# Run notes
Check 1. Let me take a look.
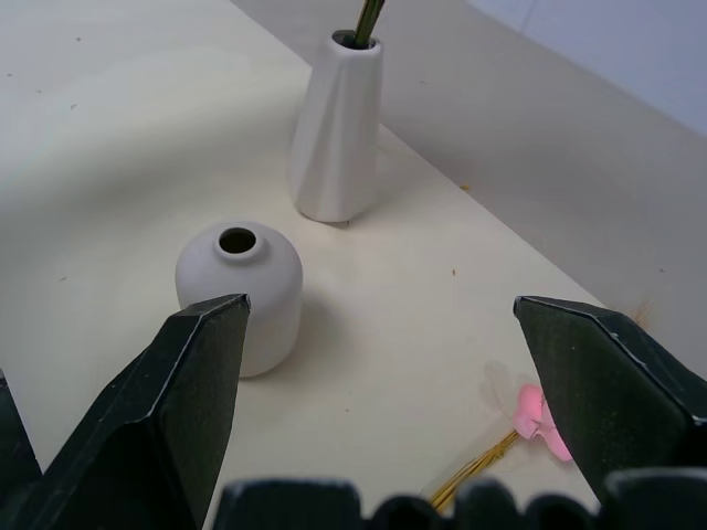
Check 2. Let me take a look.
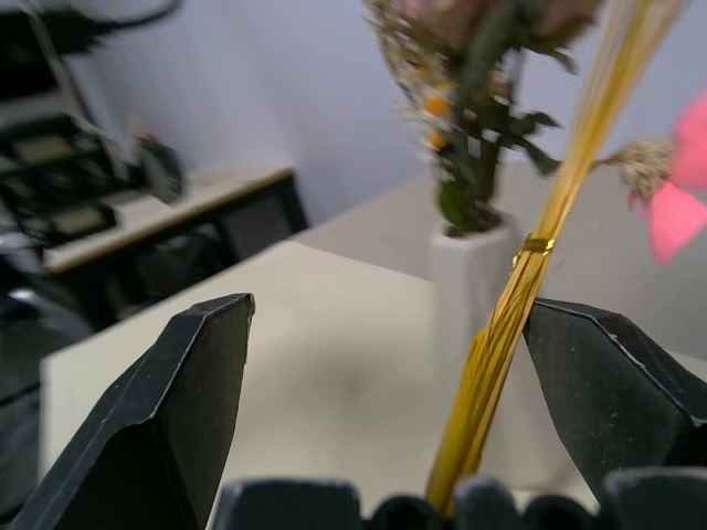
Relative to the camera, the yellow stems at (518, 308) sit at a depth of 9 centimetres.
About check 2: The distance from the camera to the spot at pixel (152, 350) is 7 centimetres.
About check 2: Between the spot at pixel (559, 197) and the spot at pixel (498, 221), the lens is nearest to the spot at pixel (559, 197).
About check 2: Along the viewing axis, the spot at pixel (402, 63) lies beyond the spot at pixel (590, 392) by 12 centimetres.
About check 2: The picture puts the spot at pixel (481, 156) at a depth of 20 centimetres.
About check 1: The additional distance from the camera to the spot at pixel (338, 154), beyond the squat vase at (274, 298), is 10 centimetres.
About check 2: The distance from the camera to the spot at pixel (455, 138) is 19 centimetres.
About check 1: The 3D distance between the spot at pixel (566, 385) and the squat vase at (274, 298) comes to 17 centimetres.
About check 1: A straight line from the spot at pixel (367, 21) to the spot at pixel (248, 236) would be 16 centimetres long.
